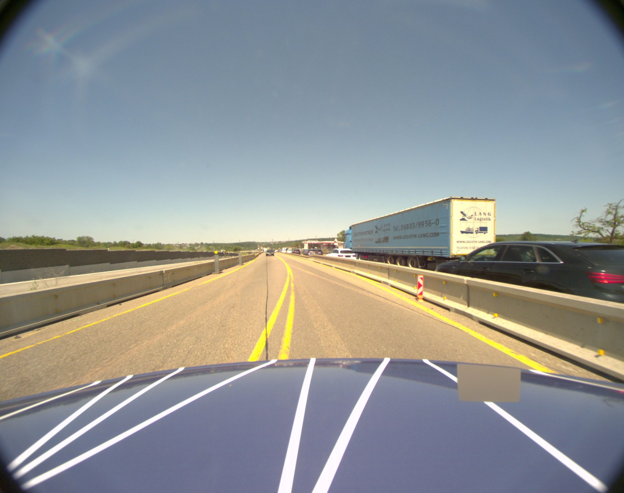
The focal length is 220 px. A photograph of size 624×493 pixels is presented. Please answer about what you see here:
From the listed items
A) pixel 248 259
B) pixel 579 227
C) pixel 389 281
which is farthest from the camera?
pixel 579 227

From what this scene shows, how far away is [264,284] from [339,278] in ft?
12.0

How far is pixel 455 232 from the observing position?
33.9 ft

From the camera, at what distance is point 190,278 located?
435 inches

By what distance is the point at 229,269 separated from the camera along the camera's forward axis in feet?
59.5

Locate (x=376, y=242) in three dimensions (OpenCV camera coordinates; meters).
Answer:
(5.27, -0.56, 18.25)

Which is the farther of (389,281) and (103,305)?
(389,281)

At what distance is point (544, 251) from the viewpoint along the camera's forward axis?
4265mm

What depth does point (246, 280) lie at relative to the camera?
37.6 feet

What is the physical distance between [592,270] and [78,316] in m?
11.7

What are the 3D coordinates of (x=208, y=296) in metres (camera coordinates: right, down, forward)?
(-3.76, 1.72, 7.90)

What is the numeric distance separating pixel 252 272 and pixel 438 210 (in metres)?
12.0

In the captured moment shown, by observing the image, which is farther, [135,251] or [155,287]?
[135,251]

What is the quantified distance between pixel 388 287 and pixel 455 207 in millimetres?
5539

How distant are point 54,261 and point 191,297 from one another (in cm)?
4837

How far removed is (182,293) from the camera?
861 centimetres

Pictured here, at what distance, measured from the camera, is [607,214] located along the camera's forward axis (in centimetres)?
3272

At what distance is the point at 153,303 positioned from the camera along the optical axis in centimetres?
722

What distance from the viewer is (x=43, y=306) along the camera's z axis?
4.89 meters

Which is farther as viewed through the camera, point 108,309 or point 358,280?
point 358,280

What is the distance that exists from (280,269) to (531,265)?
13581 mm

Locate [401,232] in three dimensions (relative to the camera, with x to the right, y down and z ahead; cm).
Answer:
(593, -108, 1471)

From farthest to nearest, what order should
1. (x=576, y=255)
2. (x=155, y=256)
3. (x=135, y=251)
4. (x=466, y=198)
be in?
(x=155, y=256)
(x=135, y=251)
(x=466, y=198)
(x=576, y=255)
